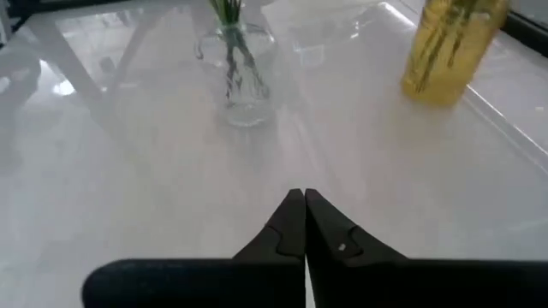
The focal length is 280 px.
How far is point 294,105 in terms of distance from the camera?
0.31 meters

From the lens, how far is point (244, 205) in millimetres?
232

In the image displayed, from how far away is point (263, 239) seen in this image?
0.07 m

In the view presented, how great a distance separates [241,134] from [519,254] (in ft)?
0.81

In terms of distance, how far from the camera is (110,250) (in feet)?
0.70

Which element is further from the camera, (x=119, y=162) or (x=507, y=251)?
(x=119, y=162)

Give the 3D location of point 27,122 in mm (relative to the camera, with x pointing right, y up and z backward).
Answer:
(-290, 38, -318)

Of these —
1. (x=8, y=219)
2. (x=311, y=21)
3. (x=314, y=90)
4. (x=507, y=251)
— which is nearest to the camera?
(x=507, y=251)

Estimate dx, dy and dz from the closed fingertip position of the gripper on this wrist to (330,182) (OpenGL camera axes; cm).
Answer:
(3.5, -0.6, -13.3)

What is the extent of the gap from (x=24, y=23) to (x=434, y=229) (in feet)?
2.27

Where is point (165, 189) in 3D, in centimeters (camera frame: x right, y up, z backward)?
(-10.0, -3.1, -24.7)

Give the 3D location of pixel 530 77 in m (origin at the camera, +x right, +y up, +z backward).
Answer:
(0.291, 0.090, -0.315)

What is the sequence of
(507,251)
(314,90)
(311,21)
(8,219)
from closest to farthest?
(507,251), (8,219), (314,90), (311,21)

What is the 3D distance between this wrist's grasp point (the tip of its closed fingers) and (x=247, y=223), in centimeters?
12.3

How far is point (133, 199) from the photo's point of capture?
242 mm

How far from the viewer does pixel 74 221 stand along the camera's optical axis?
231 mm

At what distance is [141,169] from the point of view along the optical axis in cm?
26.4

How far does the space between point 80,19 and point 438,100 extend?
583mm

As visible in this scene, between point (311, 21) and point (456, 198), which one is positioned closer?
point (456, 198)

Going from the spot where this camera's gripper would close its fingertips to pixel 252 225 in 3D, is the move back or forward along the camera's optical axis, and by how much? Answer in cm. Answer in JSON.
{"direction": "forward", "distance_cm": 11.1}

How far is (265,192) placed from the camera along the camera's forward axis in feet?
0.79

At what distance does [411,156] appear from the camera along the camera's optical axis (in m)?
0.26

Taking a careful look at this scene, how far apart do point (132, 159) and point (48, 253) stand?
0.329 feet

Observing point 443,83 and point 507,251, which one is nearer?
point 507,251

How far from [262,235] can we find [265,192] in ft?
0.56

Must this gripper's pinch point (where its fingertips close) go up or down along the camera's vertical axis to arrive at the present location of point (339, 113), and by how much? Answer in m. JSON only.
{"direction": "up", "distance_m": 0.064}

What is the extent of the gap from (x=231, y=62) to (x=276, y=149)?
0.296ft
